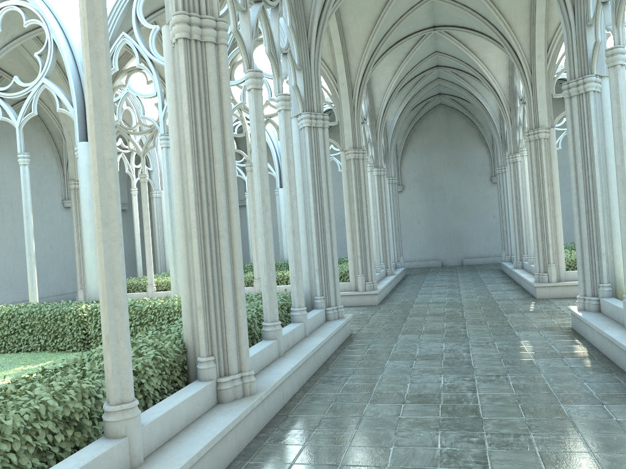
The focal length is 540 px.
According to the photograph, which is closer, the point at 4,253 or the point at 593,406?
the point at 593,406

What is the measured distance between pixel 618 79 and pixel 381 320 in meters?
6.31

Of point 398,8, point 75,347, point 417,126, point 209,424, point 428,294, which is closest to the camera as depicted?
point 209,424

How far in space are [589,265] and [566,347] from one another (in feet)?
5.25

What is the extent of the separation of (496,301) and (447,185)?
13744 millimetres

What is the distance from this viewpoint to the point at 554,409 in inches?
209

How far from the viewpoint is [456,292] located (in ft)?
50.6

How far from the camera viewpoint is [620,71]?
7074mm

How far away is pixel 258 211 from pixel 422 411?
10.3ft

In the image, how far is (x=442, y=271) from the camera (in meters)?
23.1

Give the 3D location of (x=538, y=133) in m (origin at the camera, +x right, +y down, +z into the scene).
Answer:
(5.41, -2.43, 13.01)

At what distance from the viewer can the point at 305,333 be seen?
820cm

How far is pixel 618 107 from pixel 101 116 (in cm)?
647

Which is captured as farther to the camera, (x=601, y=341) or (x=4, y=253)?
(x=4, y=253)

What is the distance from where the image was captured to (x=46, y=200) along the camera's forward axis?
20.9 metres

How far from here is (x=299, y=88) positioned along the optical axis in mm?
9622

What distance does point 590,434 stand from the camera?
15.2 ft

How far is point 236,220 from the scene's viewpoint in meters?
5.32

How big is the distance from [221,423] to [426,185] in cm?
2297

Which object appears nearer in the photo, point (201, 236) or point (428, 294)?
point (201, 236)

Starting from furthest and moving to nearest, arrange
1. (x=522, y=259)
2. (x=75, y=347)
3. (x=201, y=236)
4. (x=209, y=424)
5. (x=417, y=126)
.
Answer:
(x=417, y=126) > (x=522, y=259) > (x=75, y=347) > (x=201, y=236) > (x=209, y=424)

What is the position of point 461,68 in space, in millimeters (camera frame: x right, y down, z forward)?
(5190, -5811, 18979)

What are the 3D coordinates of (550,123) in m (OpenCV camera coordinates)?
(5.71, -2.67, 13.03)
